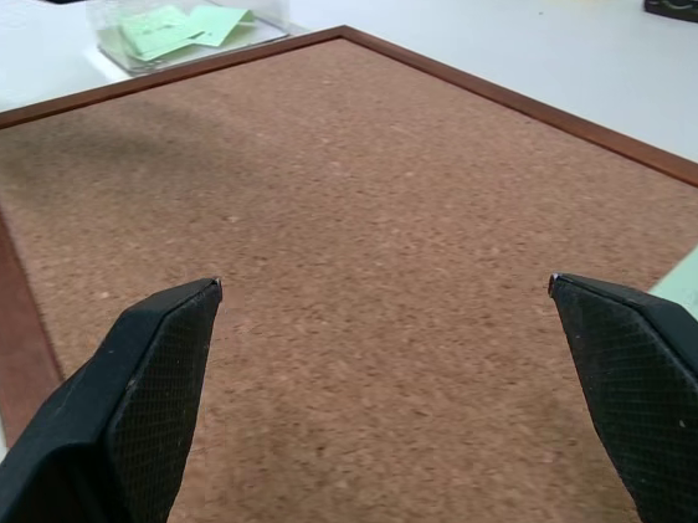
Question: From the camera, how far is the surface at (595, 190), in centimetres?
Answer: around 23.0 cm

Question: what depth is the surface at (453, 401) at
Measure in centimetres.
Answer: around 14.4 cm

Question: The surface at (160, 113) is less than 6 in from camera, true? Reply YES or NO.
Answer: NO

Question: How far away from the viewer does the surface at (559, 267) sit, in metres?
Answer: around 0.189 m

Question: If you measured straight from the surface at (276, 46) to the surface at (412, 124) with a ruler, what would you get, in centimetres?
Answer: around 15.6 cm

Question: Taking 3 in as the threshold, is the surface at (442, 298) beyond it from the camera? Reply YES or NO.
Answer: YES

